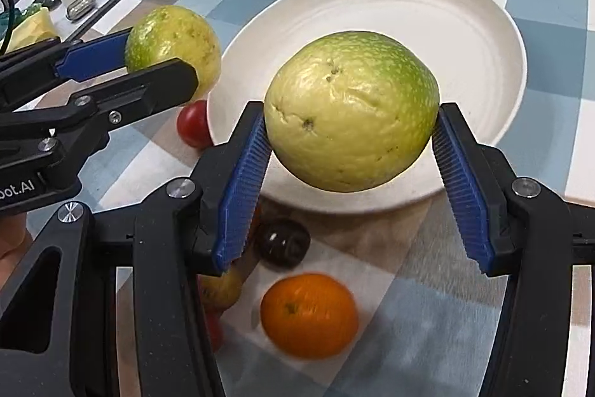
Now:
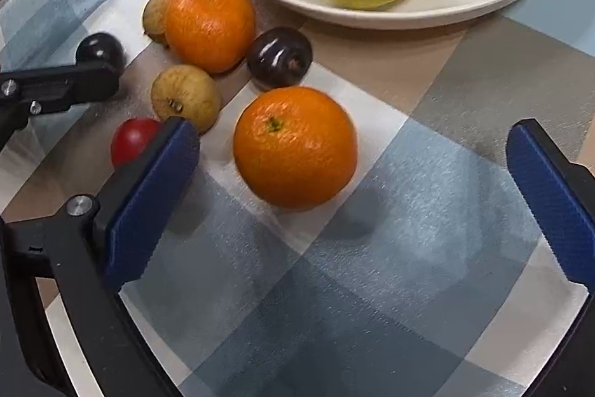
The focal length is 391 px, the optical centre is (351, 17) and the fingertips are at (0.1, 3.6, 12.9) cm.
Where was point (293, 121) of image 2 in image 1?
[305, 303]
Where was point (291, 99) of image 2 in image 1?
[300, 286]
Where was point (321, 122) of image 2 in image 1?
[326, 300]
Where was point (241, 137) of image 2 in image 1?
[266, 318]
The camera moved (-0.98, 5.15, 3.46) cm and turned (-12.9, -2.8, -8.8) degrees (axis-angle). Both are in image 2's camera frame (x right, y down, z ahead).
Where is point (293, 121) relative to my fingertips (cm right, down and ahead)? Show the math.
Same point in image 1: (305, 303)
Lens distortion: too large to triangulate
Depth ≈ 12.4 cm
Right of the camera = (x - centre x) * depth / focal length = (293 - 351) * 12.4 / 391 = -1.8 cm
Down from the camera = (y - centre y) * depth / focal length = (121 - 17) * 12.4 / 391 = 3.3 cm
Offset = (right, down, depth) - fingertips = (-1.8, 3.3, 12.4) - (0.1, 3.6, 12.9) = (-1.9, -0.3, -0.5) cm
Is that point where the fingertips would close? maybe
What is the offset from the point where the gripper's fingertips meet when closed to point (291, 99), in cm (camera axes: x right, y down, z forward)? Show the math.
Same point in image 1: (300, 286)
Lens distortion: too large to triangulate
Depth ≈ 13.0 cm
Right of the camera = (x - centre x) * depth / focal length = (291 - 351) * 13.0 / 391 = -2.0 cm
Down from the camera = (y - centre y) * depth / focal length = (99 - 17) * 13.0 / 391 = 2.7 cm
Offset = (right, down, depth) - fingertips = (-2.0, 2.7, 13.0) - (0.1, 3.6, 12.9) = (-2.1, -0.9, 0.1) cm
Is that point where the fingertips would close? maybe
